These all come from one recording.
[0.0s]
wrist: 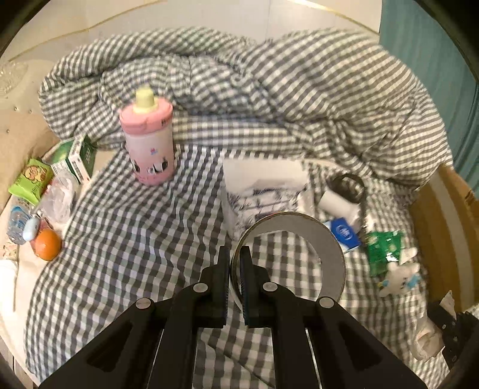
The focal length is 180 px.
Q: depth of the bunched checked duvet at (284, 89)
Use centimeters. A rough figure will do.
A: Approximately 26 cm
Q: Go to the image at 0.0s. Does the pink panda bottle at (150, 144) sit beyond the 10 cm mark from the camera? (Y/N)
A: Y
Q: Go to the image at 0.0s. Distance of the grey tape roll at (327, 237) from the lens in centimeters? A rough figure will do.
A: Approximately 13 cm
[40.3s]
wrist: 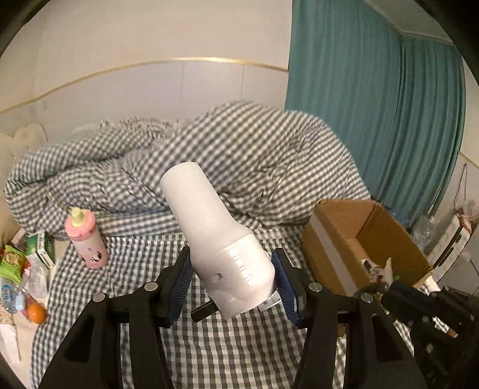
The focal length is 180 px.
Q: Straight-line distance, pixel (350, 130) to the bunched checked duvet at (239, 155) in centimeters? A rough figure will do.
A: Approximately 164 cm
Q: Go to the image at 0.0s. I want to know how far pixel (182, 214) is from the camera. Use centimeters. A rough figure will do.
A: Approximately 26 cm
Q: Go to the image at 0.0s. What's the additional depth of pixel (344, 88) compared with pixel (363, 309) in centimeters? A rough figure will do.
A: Approximately 8 cm
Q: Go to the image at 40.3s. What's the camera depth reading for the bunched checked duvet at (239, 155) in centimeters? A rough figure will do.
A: Approximately 43 cm
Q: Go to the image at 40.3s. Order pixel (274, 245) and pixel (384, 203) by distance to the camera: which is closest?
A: Pixel (274, 245)
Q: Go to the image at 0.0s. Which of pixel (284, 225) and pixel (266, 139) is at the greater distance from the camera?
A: Pixel (266, 139)
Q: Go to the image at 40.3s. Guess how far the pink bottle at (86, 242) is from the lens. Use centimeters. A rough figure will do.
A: Approximately 31 cm
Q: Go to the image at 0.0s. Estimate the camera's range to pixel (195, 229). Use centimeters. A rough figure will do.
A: Approximately 24 cm
